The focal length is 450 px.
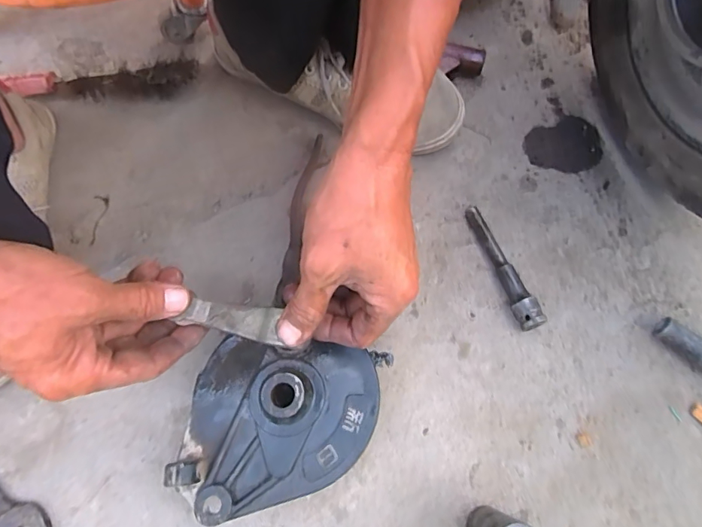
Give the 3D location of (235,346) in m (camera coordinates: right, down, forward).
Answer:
(-0.083, 0.061, 0.335)

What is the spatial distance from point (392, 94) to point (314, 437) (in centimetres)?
22.5

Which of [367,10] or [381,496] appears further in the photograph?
[381,496]

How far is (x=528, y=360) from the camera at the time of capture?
36.8cm

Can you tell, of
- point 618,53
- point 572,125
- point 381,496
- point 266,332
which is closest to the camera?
point 266,332

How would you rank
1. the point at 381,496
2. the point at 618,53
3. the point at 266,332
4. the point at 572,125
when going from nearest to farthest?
the point at 266,332 → the point at 381,496 → the point at 618,53 → the point at 572,125

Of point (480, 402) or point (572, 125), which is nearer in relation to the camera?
point (480, 402)

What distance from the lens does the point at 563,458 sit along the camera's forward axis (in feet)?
1.111

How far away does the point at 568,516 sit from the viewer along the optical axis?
1.065ft

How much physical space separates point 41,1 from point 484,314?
464mm

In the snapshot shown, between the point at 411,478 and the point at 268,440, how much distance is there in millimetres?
114

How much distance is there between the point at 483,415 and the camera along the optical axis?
35.3 cm

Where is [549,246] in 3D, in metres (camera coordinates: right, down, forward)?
(0.185, -0.016, 0.406)

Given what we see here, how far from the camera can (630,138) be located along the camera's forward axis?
0.418 m

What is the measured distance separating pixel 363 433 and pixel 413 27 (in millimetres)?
257

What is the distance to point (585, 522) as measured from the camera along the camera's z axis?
0.323 m

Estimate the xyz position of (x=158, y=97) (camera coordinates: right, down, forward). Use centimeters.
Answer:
(-19.5, -16.9, 47.4)

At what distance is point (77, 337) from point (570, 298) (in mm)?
369

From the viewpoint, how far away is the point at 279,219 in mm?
425

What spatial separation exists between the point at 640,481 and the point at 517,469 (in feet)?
0.314

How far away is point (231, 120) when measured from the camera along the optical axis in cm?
47.2

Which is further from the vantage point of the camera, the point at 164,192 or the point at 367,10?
the point at 164,192

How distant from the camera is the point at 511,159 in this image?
1.457 ft
